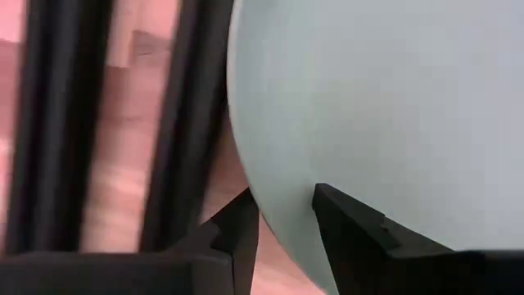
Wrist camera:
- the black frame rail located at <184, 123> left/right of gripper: Left.
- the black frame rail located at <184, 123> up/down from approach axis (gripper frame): 1 inch up.
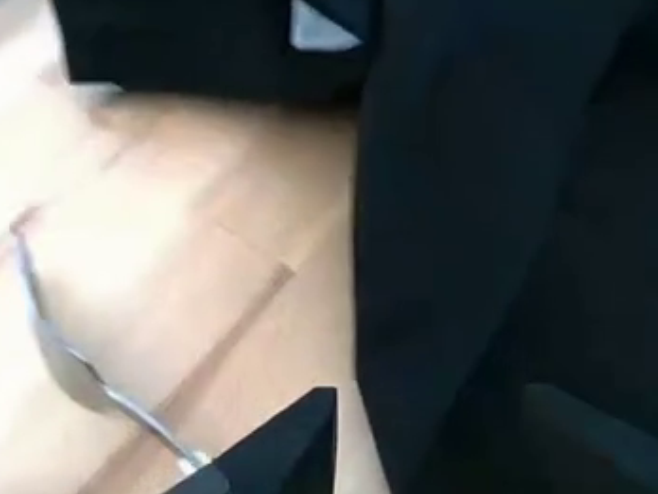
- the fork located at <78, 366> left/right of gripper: Left.
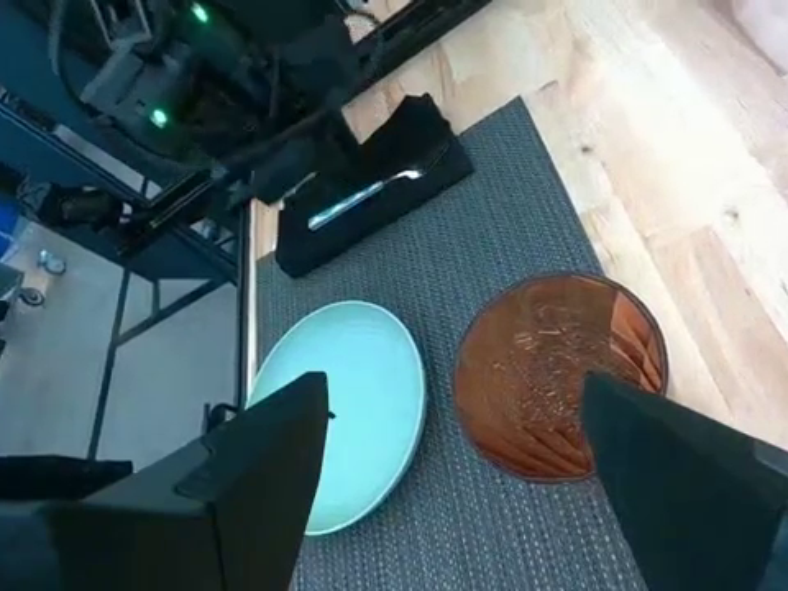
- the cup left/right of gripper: Right.
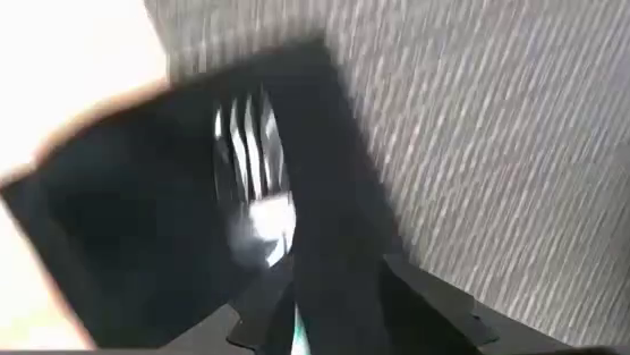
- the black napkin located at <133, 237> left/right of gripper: Left.
